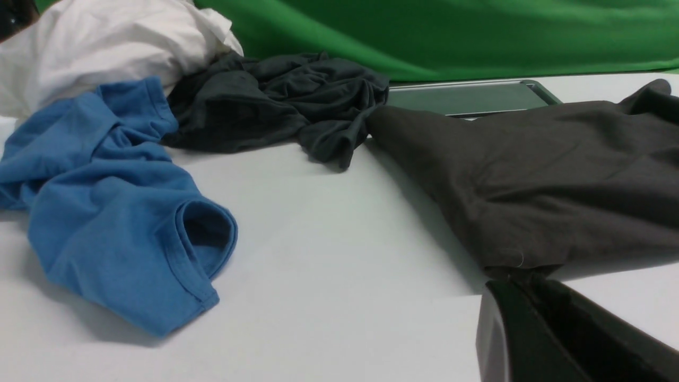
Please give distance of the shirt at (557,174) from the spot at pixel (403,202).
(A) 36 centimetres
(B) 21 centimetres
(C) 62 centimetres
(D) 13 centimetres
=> (D)
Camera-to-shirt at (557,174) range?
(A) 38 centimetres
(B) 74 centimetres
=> (A)
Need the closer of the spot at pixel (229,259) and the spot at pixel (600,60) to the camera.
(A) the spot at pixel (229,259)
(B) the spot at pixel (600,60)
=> (A)
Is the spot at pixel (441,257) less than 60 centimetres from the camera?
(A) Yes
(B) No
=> (A)
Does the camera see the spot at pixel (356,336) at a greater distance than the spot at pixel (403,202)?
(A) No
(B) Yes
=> (A)
